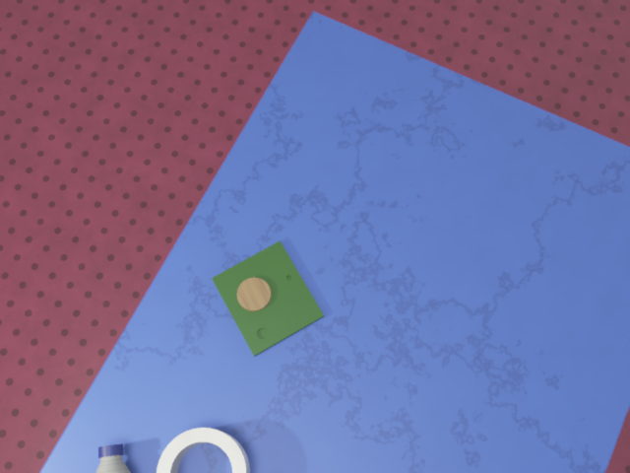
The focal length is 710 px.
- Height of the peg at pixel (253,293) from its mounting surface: 7 mm
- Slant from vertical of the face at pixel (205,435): 90°
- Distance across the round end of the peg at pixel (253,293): 46 mm
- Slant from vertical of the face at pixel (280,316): 90°
